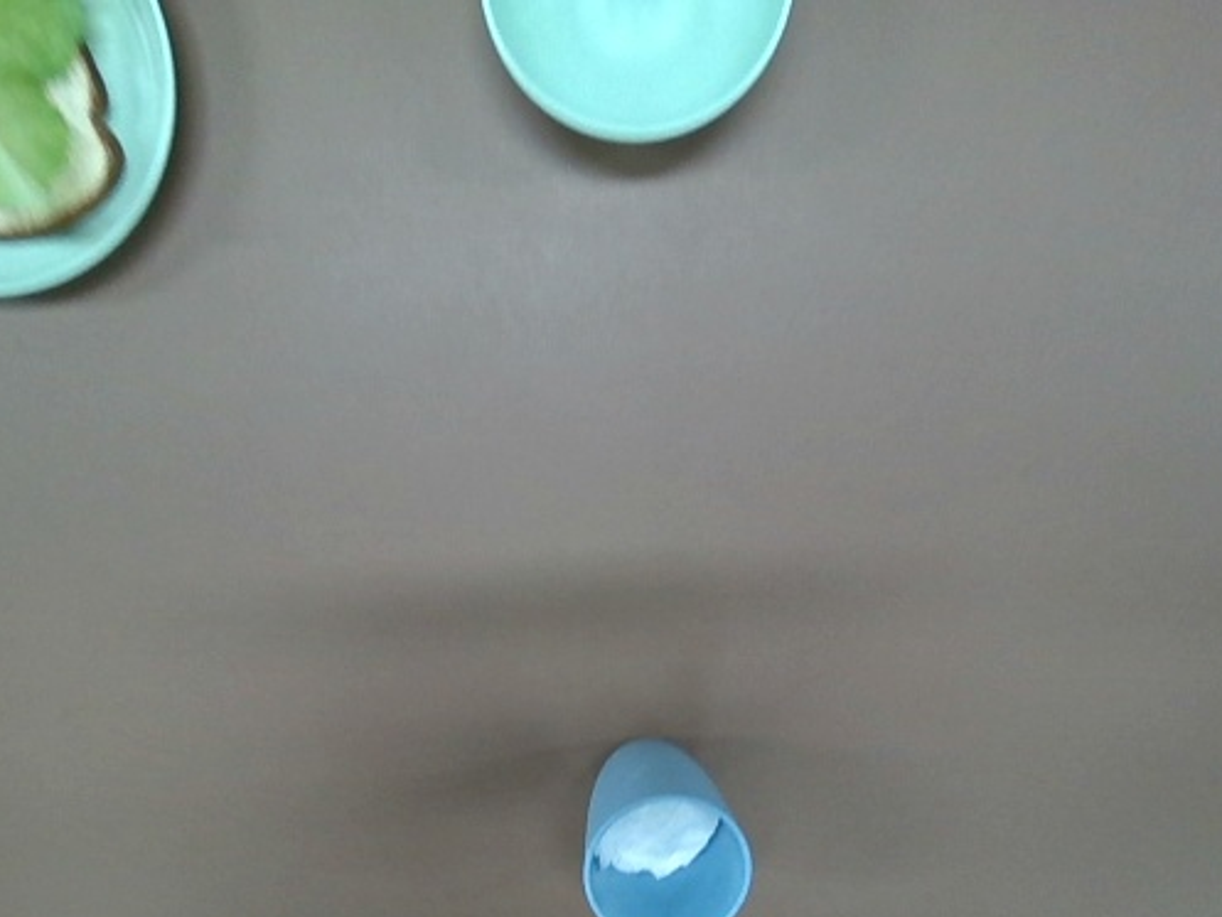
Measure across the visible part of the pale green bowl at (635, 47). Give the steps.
True size ≈ 11.4 cm
Edges: (507, 72), (763, 72)
Apparent size = 763 - 507 = 256 px
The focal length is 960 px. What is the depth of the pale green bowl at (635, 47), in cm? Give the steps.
Distance = focal length · true size / apparent size = 960 · 11.4 / 256 = 42.8 cm
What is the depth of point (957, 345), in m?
0.495
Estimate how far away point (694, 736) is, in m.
0.543
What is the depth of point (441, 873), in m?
0.560
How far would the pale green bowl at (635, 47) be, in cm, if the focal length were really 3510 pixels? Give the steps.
Distance = focal length · true size / apparent size = 3510 · 11.4 / 256 = 156.3 cm
